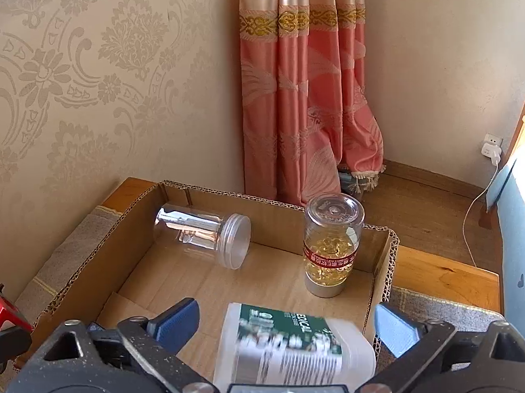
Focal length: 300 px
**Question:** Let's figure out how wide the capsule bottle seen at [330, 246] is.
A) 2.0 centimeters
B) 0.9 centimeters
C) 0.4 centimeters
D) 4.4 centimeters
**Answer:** D)

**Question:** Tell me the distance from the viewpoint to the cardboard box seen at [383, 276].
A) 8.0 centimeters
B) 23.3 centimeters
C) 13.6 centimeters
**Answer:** B)

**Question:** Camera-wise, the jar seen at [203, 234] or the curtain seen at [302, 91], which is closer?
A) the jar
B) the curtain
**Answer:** A)

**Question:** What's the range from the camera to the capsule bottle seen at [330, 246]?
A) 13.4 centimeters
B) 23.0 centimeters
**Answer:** B)

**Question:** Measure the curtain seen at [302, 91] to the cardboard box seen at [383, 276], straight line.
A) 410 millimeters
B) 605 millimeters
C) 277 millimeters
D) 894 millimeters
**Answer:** B)

